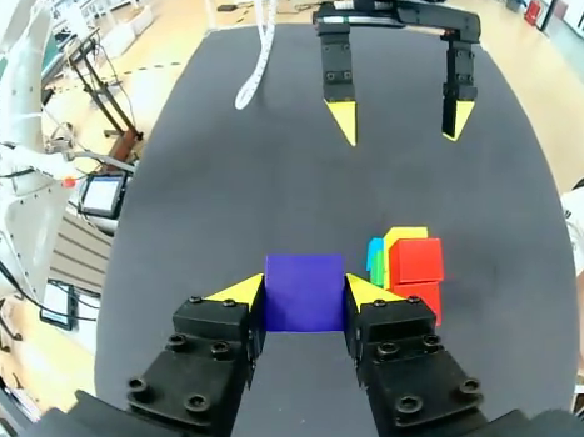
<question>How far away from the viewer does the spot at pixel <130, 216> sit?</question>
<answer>Its depth is about 32.1 centimeters.</answer>
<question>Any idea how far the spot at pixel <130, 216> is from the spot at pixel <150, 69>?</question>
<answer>It comes to 210.9 centimeters.</answer>
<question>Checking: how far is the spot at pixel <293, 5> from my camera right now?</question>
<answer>Roughly 192.8 centimeters from the viewpoint.</answer>
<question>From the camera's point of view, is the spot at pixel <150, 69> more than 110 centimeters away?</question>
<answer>yes</answer>
